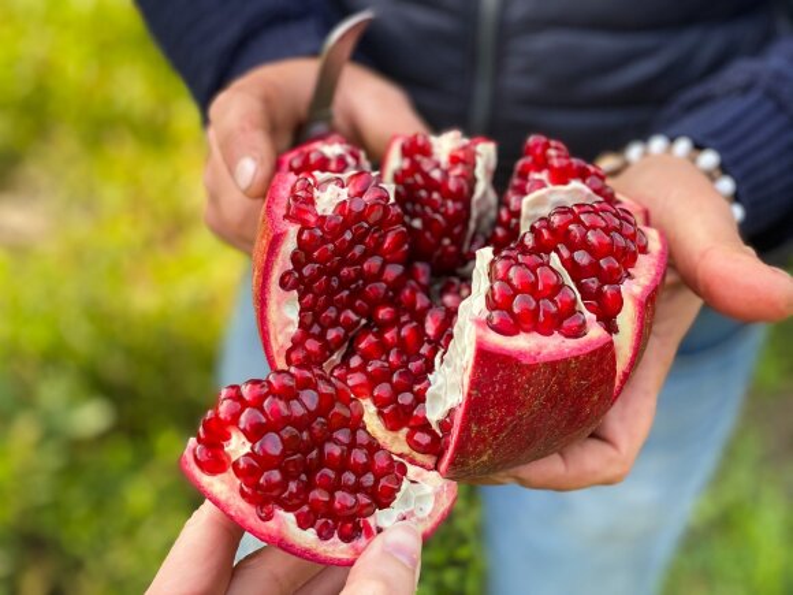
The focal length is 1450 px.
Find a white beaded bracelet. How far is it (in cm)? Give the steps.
Pixel: (681, 152)
Edge pixels: (598, 157), (734, 181)
Size in pixels = sqrt((734 - 598)^2 + (181 - 157)^2) = 138 px
Actual size ≈ 5.7 cm
Depth = focal length * actual size / size in pixels = 1450 * 5.7 / 138 = 59.9 cm
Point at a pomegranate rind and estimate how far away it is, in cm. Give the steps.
Pixel: (308, 538)
Edge pixels: (187, 478), (439, 524)
Size in pixels = sqrt((439 - 187)^2 + (524 - 478)^2) = 256 px
Actual size ≈ 8.6 cm
Depth = focal length * actual size / size in pixels = 1450 * 8.6 / 256 = 48.7 cm
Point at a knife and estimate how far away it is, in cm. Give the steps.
Pixel: (332, 73)
Edge pixels: (301, 142), (356, 12)
Size in pixels = sqrt((356 - 301)^2 + (142 - 12)^2) = 141 px
Actual size ≈ 5.7 cm
Depth = focal length * actual size / size in pixels = 1450 * 5.7 / 141 = 58.6 cm
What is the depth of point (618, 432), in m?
0.53
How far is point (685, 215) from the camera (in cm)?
53.8
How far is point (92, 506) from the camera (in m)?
0.75
